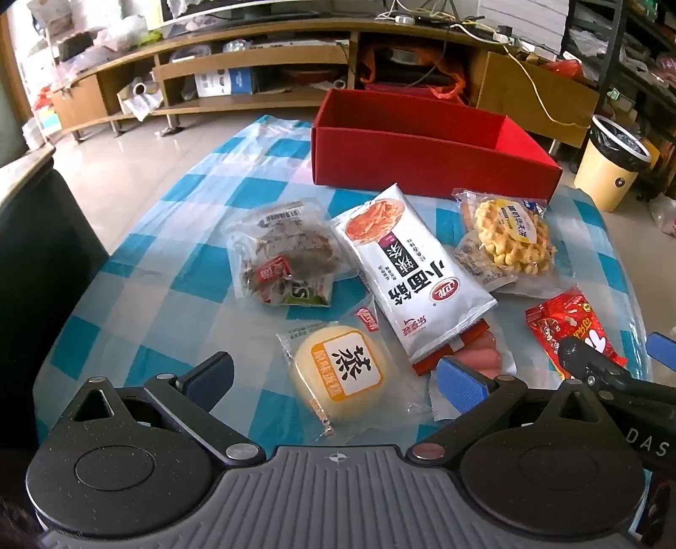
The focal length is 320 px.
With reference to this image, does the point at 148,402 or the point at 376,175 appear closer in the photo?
the point at 148,402

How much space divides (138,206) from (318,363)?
2.932ft

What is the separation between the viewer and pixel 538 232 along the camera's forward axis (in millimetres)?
240

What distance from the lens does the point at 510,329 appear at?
0.232 meters

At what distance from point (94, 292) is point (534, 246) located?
0.411 m

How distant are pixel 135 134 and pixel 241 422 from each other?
1.468m

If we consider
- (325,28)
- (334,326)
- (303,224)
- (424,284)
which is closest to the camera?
(334,326)

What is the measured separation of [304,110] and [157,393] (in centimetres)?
120.4

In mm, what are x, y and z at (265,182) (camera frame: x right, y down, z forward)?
(-81, -117, 341)

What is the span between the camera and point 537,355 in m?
0.218

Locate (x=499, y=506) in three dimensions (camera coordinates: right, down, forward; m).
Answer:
(0.028, 0.038, 0.039)

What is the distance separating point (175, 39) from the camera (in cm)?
82.9

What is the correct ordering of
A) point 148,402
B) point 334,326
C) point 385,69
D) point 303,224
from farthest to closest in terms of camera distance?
point 385,69 > point 303,224 > point 334,326 > point 148,402

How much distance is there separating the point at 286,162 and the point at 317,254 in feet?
0.649

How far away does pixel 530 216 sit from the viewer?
0.252m

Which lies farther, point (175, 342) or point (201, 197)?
point (201, 197)

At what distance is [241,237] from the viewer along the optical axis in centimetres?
25.2

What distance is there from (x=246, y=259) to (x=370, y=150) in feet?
0.541

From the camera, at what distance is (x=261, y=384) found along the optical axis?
0.206 m

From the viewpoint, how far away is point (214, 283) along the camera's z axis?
0.255 m

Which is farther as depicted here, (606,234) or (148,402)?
(606,234)

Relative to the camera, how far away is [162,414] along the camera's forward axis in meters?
0.075

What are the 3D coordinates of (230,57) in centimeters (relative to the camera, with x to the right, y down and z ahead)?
(-33.7, -72.1, 76.7)
